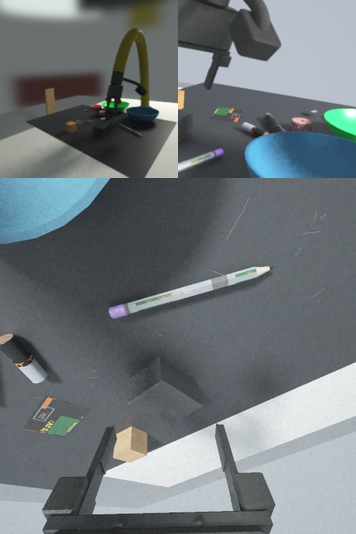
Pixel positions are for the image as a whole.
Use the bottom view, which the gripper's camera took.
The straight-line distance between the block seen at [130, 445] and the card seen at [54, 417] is 10.7 cm.
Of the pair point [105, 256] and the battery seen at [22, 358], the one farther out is the battery seen at [22, 358].
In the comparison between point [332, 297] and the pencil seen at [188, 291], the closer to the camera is the pencil seen at [188, 291].
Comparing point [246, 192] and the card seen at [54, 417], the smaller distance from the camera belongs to point [246, 192].
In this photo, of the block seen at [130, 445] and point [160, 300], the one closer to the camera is point [160, 300].
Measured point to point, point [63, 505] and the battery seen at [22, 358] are 13.1 cm apart.
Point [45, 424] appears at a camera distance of 25.6 cm.
